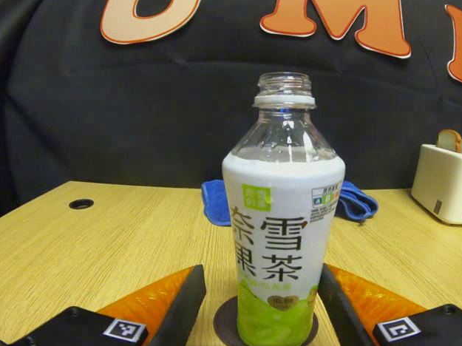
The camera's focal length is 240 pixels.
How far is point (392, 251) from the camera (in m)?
0.28
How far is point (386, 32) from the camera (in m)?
0.40
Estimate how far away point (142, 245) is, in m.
0.28
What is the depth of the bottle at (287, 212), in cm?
10.7
